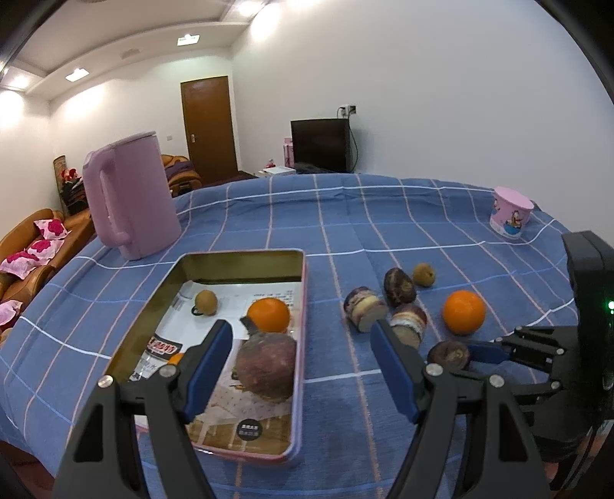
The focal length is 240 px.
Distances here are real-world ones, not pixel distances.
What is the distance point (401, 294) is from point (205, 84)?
4627 millimetres

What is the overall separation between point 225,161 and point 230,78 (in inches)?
67.04

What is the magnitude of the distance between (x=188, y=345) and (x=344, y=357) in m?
0.146

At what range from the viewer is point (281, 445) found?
12.3 cm

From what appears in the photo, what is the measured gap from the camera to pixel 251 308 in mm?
204

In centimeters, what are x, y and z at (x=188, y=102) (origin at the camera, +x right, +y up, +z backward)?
(-196.1, 280.2, -306.3)

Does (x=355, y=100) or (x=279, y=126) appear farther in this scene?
(x=279, y=126)

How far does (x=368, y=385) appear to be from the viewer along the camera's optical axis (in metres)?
0.159

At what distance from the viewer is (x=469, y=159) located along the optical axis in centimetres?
88.4

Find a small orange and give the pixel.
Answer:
(177,359)

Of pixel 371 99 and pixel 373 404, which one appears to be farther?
pixel 371 99

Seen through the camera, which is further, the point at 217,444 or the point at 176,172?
the point at 176,172

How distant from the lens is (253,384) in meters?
0.136

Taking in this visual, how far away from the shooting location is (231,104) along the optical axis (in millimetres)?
3499

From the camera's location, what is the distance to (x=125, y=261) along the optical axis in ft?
1.132

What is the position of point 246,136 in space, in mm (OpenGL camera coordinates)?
(-901, 2115, -3476)

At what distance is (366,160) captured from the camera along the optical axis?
5.149ft

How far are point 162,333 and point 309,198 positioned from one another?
341 mm

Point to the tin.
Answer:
[301,307]
